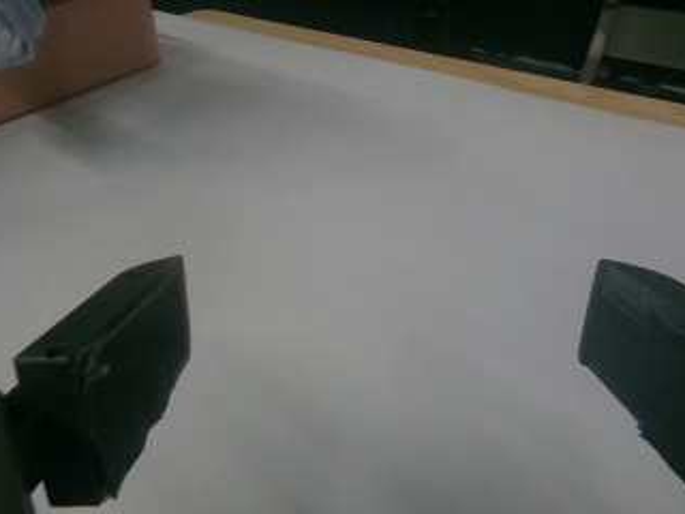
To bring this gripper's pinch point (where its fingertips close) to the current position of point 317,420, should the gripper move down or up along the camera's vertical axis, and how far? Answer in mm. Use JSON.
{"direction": "down", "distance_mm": 57}

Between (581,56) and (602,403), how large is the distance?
2.152 m

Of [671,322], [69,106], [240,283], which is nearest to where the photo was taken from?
[671,322]

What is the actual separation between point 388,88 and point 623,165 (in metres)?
0.198

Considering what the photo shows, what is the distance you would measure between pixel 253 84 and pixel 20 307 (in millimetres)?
280

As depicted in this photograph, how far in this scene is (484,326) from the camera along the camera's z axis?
211mm

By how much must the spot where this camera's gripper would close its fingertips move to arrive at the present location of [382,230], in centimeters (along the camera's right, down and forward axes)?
(1.5, -2.2, 15.1)

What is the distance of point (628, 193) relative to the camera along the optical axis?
0.935ft

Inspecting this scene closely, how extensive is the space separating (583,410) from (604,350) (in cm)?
11.4

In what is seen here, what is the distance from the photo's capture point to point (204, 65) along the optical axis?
464 millimetres

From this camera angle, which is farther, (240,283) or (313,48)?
(313,48)

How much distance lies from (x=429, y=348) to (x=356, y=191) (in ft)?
0.406

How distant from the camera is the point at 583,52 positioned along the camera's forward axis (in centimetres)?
191.1

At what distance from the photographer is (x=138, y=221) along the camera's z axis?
0.276 metres

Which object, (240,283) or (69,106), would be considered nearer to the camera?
(240,283)

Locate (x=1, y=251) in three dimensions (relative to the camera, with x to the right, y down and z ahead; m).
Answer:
(-0.192, -0.003, 0.257)

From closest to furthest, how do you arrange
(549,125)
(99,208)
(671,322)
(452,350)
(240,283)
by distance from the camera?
(671,322), (452,350), (240,283), (99,208), (549,125)

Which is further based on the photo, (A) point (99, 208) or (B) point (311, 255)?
(A) point (99, 208)

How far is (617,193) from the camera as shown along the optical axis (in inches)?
11.23

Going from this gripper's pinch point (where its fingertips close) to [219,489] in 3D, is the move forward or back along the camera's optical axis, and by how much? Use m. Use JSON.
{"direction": "forward", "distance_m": 0.049}

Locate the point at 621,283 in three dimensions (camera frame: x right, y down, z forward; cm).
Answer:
(4.8, 0.5, 8.0)

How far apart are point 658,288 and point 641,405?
2.0 cm

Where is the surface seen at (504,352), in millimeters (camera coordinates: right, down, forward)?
(69, 41, 201)

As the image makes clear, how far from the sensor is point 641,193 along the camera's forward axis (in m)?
0.285

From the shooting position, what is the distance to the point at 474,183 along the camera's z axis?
29.6cm

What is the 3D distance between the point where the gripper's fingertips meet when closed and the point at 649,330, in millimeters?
57

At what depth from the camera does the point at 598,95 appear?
440 mm
